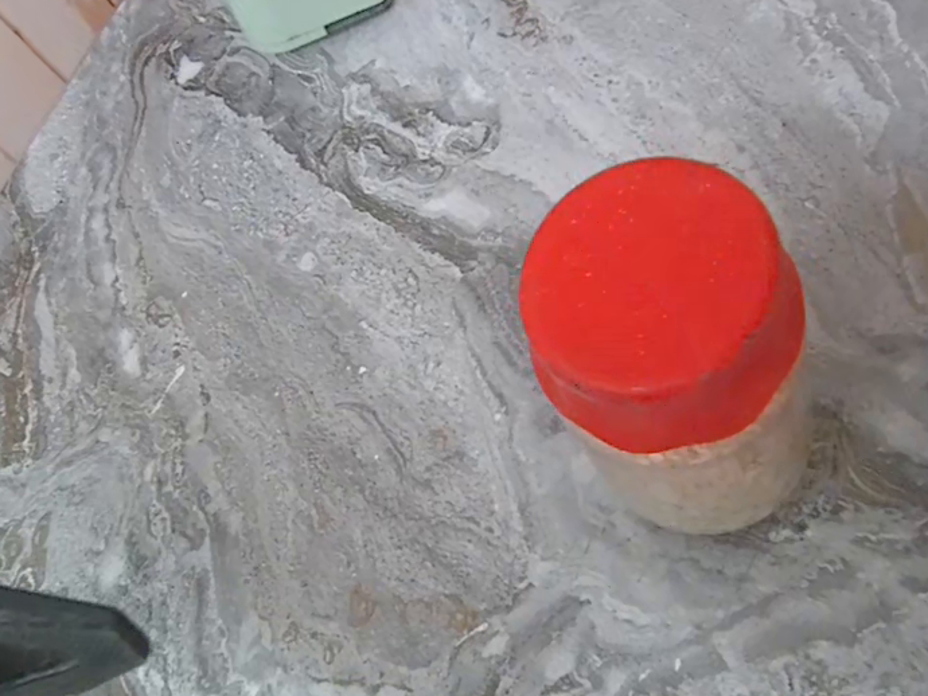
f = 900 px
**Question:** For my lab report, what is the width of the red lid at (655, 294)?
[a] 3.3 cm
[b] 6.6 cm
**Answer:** [b] 6.6 cm

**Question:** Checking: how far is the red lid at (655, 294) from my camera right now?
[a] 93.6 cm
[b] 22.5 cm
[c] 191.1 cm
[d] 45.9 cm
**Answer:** [b] 22.5 cm

